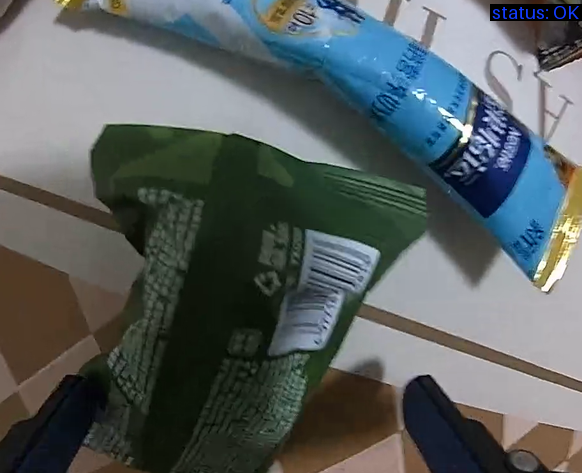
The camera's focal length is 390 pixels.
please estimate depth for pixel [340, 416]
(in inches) 4.3 inches
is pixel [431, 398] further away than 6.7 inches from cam no
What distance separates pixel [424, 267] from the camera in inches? 4.0 inches
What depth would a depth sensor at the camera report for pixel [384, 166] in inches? 3.9 inches
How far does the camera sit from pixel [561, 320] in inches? 4.2 inches
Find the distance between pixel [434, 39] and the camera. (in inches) 3.6 inches
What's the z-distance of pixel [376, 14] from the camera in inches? 3.5 inches
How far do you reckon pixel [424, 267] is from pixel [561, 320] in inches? 2.3 inches
